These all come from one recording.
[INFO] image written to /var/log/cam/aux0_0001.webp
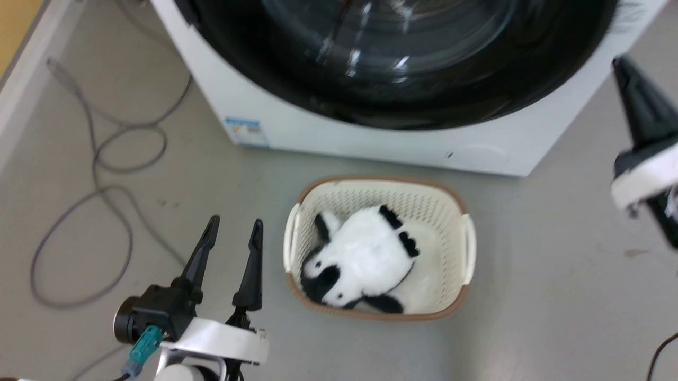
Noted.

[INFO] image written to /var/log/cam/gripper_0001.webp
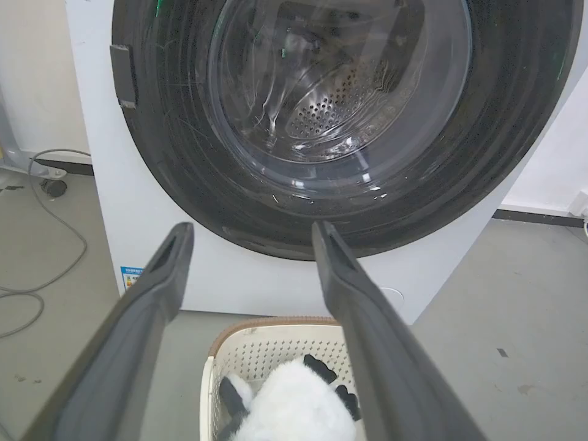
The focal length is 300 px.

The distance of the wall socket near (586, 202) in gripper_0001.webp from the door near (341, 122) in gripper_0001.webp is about 1.270 m.
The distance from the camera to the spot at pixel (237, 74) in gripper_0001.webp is 0.372 m.
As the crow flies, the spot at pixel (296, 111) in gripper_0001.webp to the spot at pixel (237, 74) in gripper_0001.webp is 0.095 m.
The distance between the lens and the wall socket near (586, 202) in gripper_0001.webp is 1.180 m.
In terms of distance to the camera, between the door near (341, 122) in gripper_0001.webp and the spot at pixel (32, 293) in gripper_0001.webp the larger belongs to the spot at pixel (32, 293) in gripper_0001.webp.
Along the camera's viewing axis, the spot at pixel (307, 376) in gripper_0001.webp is 0.443 m out.
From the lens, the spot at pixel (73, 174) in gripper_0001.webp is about 0.944 m away.
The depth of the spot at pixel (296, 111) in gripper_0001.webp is 0.421 m.
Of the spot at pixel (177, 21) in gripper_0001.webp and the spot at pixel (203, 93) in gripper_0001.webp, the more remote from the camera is the spot at pixel (203, 93) in gripper_0001.webp.
